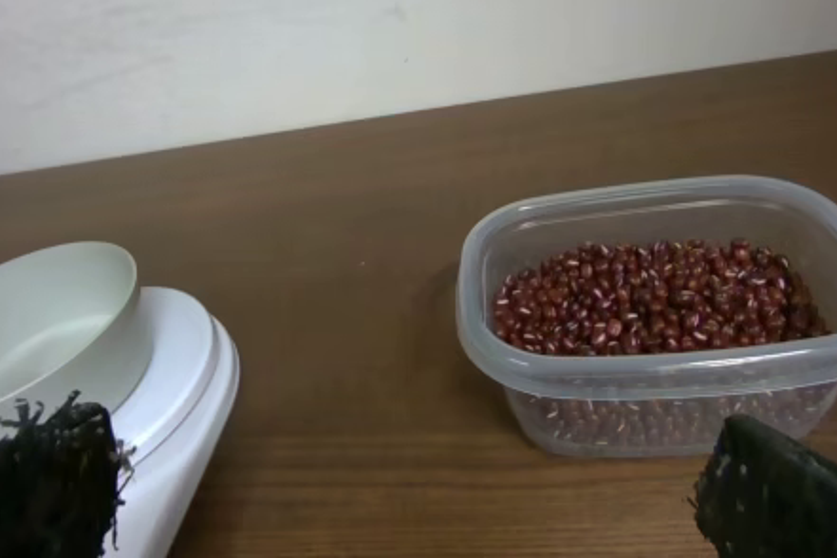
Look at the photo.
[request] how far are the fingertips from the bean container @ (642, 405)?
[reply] 0.15 meters
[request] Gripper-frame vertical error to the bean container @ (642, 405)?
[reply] 0.08 meters down
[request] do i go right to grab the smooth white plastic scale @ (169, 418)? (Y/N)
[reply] N
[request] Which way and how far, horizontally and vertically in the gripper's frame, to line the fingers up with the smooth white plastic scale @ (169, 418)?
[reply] 0.11 meters left; 0.13 meters down
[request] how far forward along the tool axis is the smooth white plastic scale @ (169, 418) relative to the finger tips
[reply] 0.14 meters
